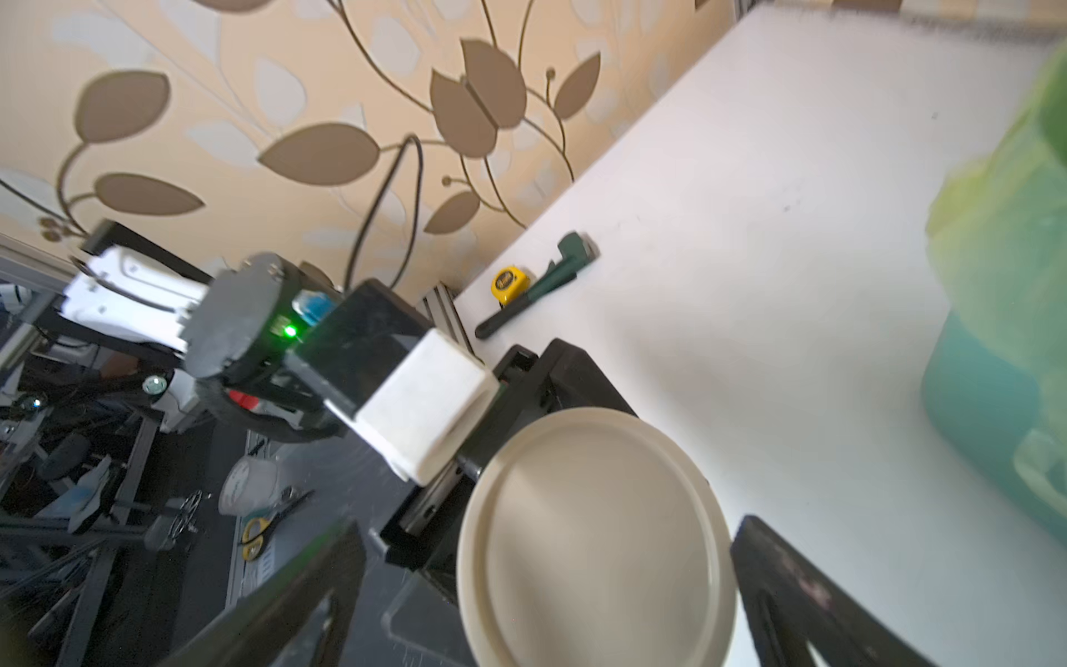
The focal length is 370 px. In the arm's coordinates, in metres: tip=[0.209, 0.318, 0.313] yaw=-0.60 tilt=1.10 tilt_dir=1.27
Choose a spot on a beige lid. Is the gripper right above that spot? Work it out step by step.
Beige lid: at (594, 571)
Spot straight below the gripper: (581, 545)
Offset right in the picture ≈ 0.003 m
Offset up in the picture ≈ -0.006 m
Picture right, in the arm's axes = (cos(yaw), sin(yaw)) = (cos(-0.60), sin(-0.60)) = (0.825, -0.565)
Picture up, in the arm's axes = (-sin(yaw), cos(yaw)) = (0.565, 0.825)
Move = offset right × picture right + offset up × picture up = 0.003 × (0.825, -0.565) + (-0.006) × (0.565, 0.825) = (-0.001, -0.007) m
Goal = tip + move = (0.209, 0.318) + (-0.001, -0.007) = (0.208, 0.311) m
Length of the move = √((-0.001)² + (-0.007)²) = 0.007 m
Lined up (within 0.02 m)? 0.007 < 0.02, so yes
